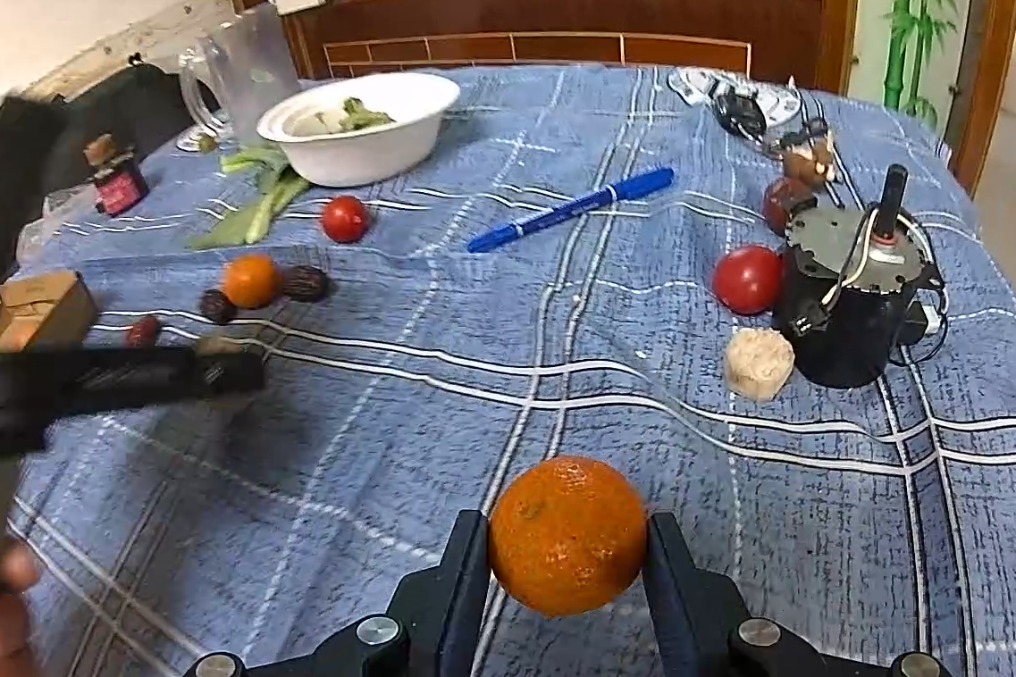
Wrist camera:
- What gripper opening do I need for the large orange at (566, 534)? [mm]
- 33 millimeters wide.
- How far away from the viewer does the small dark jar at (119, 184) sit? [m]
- 0.421 meters or so.
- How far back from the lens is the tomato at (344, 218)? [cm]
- I'd say 30.3 centimeters.
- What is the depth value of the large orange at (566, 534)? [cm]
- Roughly 10.6 centimeters from the viewpoint.
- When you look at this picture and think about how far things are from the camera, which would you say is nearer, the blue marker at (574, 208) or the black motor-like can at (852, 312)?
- The black motor-like can.
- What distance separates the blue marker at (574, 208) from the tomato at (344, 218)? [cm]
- 13.8 centimeters
